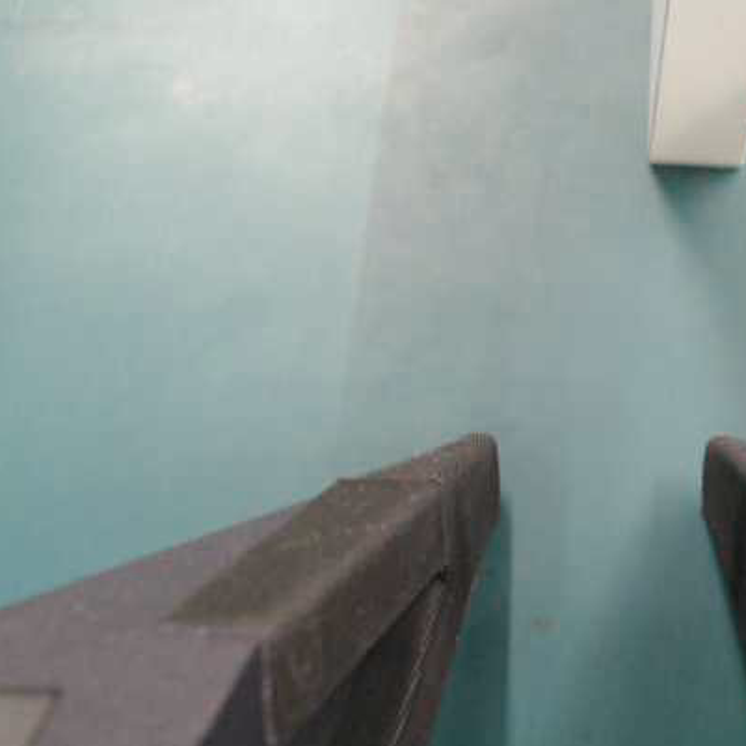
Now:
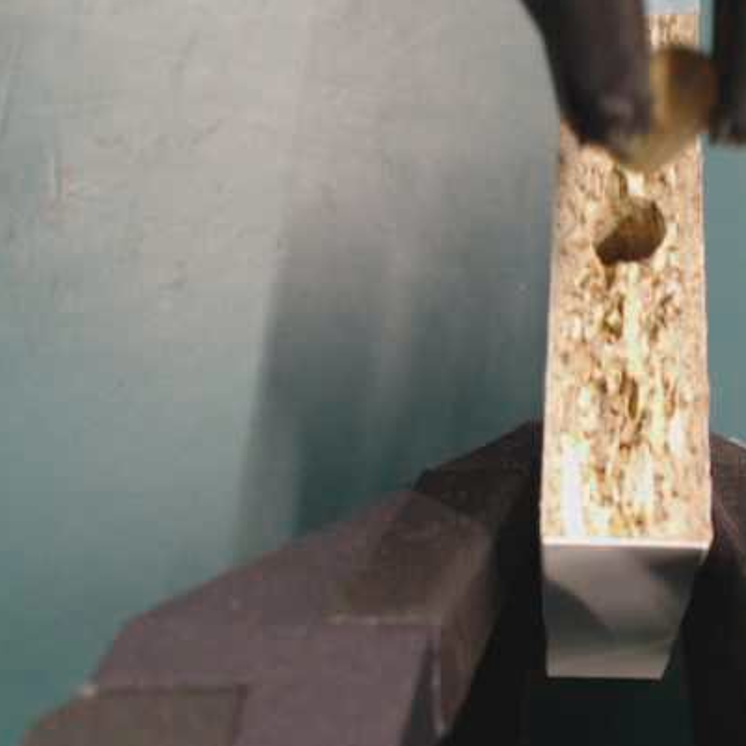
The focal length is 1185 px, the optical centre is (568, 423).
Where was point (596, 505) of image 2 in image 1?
out of view
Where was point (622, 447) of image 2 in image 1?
out of view
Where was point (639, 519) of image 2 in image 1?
out of view
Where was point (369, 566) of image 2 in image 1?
on the gripper
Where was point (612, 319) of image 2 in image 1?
out of view
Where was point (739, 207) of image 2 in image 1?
out of view
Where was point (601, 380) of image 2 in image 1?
out of view
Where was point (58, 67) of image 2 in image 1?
out of view
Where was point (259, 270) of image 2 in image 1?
out of view
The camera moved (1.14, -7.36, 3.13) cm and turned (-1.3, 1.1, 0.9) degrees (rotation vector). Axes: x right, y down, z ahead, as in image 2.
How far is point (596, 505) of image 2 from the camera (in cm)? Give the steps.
Match in image 1: out of view, so can't triangulate
Depth by eye ≈ 12.1 cm
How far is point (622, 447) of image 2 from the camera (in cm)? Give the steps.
Match in image 1: out of view, so can't triangulate
Depth by eye ≈ 12.4 cm
